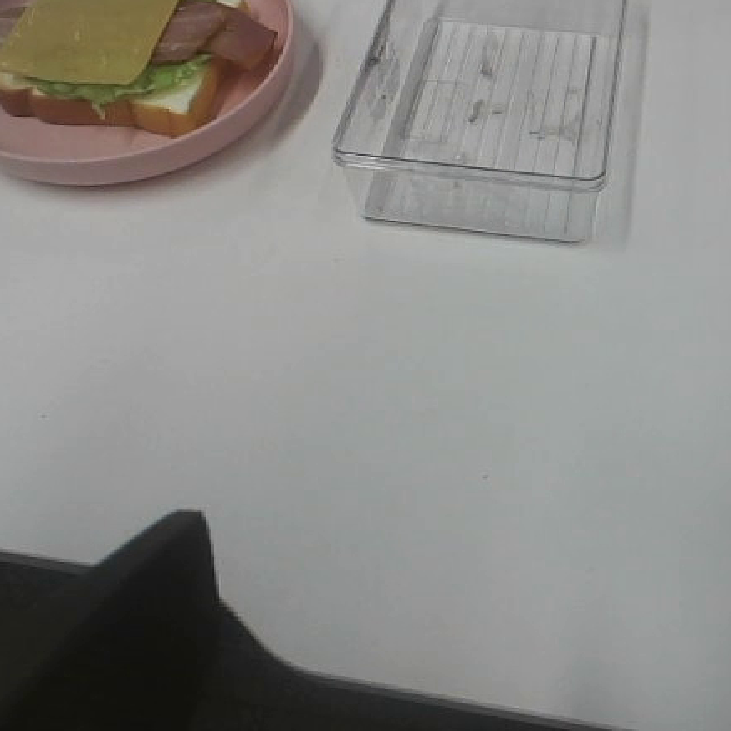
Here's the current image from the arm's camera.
Tell me how the hand must move, in its own frame, to be at the plate near (25,148).
Answer:
0.242m to the left, 0.006m up, 0.363m forward
